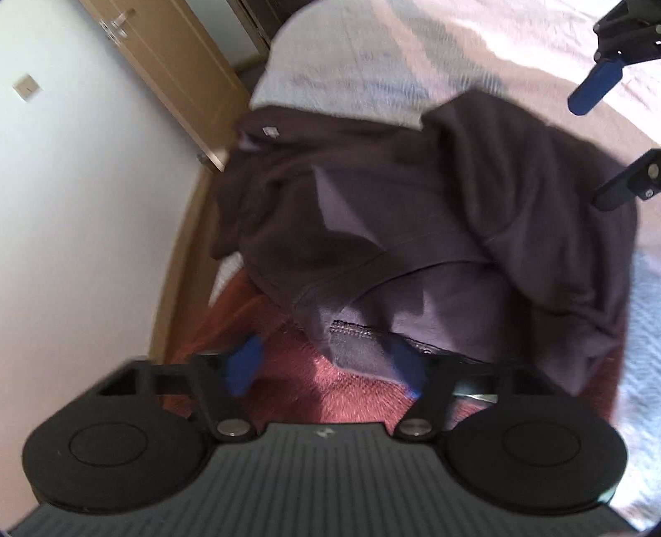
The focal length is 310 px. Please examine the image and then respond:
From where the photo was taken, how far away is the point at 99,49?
0.747 m

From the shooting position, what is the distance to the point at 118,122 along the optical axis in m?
0.873

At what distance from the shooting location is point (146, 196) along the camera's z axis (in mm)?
994

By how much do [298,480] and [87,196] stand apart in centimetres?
105.2

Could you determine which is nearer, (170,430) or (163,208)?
(170,430)

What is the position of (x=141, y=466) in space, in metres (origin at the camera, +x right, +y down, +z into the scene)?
(-0.037, 0.039, 0.044)

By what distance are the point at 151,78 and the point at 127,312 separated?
92.3cm

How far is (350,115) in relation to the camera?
31.2cm

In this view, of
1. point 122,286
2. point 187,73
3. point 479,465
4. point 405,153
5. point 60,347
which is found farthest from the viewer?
point 187,73

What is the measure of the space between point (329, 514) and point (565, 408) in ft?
0.206

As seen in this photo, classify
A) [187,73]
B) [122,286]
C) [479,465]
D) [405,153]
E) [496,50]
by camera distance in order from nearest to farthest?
[479,465] → [405,153] → [496,50] → [122,286] → [187,73]

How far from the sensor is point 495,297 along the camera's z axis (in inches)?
6.13

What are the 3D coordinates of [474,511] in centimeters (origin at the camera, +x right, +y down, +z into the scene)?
(2.5, 4.2, 3.7)

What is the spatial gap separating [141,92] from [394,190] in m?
1.355

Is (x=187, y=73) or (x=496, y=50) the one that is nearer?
(x=496, y=50)

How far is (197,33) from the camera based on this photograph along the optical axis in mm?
1265

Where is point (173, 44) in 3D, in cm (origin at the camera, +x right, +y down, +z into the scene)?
(-75.0, -108.1, 107.3)

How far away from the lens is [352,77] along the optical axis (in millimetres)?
342

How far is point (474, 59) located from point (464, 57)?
0.013m

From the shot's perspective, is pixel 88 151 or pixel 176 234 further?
pixel 176 234

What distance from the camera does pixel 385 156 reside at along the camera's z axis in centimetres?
19.7

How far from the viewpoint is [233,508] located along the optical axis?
0.131 ft

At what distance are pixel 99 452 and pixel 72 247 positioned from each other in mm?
932
